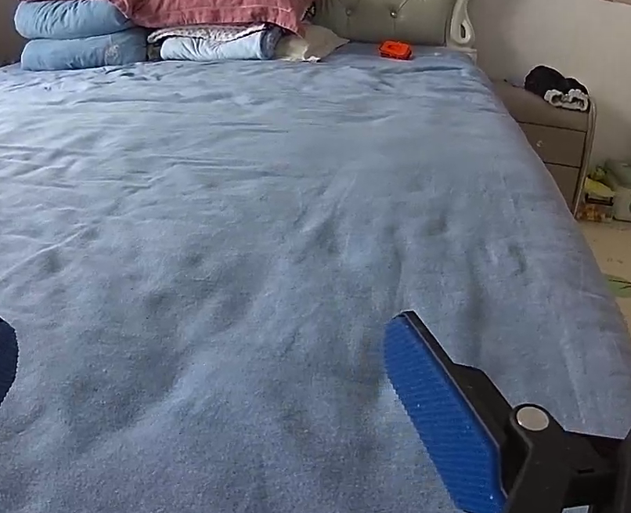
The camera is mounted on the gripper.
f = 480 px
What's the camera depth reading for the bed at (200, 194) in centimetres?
around 44.8cm
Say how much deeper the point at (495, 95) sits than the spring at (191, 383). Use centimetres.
no spring in view
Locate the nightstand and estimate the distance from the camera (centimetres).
(557, 128), 151.3cm
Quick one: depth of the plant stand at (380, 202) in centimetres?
not in this picture
